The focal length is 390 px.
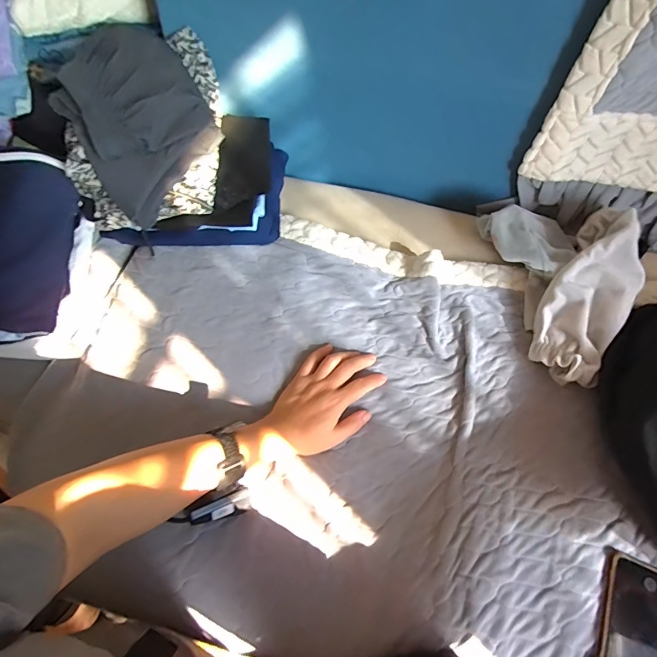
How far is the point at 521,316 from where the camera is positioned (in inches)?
22.86

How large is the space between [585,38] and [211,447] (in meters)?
0.62

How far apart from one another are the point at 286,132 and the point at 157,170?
23.1 centimetres

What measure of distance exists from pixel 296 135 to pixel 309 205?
11.0 cm

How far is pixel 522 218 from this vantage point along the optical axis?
0.57 metres

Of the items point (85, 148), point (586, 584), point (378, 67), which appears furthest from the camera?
point (378, 67)

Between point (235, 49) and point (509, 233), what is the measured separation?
0.47 metres

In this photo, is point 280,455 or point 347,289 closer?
point 280,455

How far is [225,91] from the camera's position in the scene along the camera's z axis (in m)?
0.59

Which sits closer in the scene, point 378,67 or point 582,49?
point 582,49

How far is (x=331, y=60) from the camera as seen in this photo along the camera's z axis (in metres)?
0.55

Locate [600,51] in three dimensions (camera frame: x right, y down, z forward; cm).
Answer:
(30.6, -31.2, 44.0)

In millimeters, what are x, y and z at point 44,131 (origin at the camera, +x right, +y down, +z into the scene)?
(-466, -323, 641)

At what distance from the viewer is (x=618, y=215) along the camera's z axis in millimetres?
559

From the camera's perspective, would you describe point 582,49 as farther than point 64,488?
Yes

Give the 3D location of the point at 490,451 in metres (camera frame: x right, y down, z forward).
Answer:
(0.205, 0.155, 0.501)

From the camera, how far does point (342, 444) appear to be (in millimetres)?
507

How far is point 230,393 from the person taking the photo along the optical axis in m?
0.53

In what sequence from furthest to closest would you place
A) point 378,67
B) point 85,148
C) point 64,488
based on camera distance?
point 378,67
point 85,148
point 64,488

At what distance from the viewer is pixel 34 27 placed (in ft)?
1.81

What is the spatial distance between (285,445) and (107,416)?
239 millimetres

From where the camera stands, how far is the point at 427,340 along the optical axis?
560 millimetres

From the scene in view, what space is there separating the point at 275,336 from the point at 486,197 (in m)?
0.44
